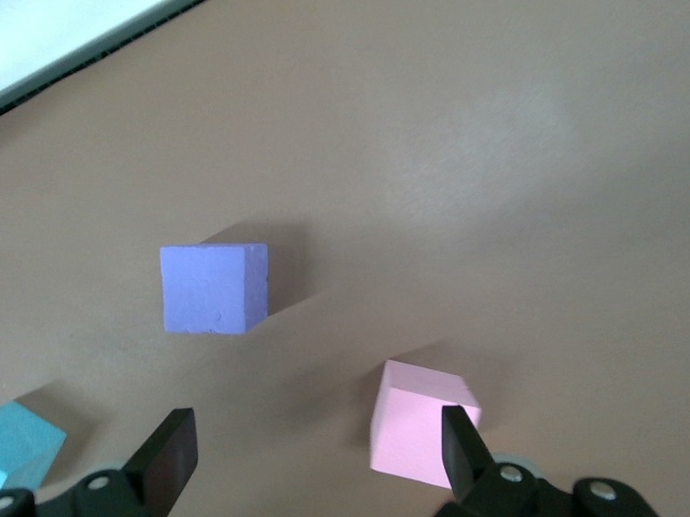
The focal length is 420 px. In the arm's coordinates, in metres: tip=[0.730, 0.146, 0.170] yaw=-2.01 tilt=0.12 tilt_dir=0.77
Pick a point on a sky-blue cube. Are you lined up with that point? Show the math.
Sky-blue cube: at (214, 282)
Where the gripper would land: (355, 317)
Error right in the image ≈ -0.090 m
Error up in the image ≈ 0.037 m
Image right, in the arm's axes = (cos(yaw), sin(yaw)) = (cos(-2.01), sin(-2.01)) = (-0.425, -0.905)
Image up, in the arm's axes = (-sin(yaw), cos(yaw)) = (0.905, -0.425)
Move = error right × image right + error up × image up = -0.090 × (-0.425, -0.905) + 0.037 × (0.905, -0.425) = (0.072, 0.066) m
Goal = tip + move = (0.730, 0.146) + (0.072, 0.066) = (0.802, 0.212) m
Distance to move = √(0.072² + 0.066²) = 0.098 m
Lined up (within 0.02 m)? 0.098 ≥ 0.02, so no
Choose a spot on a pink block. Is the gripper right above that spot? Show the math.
Pink block: at (413, 392)
Where the gripper would land: (355, 317)
Error right in the image ≈ 0.043 m
Error up in the image ≈ -0.037 m
Image right, in the arm's axes = (cos(yaw), sin(yaw)) = (cos(-2.01), sin(-2.01)) = (-0.425, -0.905)
Image up, in the arm's axes = (-sin(yaw), cos(yaw)) = (0.905, -0.425)
Move = error right × image right + error up × image up = 0.043 × (-0.425, -0.905) + (-0.037) × (0.905, -0.425) = (-0.052, -0.023) m
Goal = tip + move = (0.730, 0.146) + (-0.052, -0.023) = (0.678, 0.123) m
Distance to move = √((-0.052)² + (-0.023)²) = 0.057 m
Lined up (within 0.02 m)? 0.057 ≥ 0.02, so no
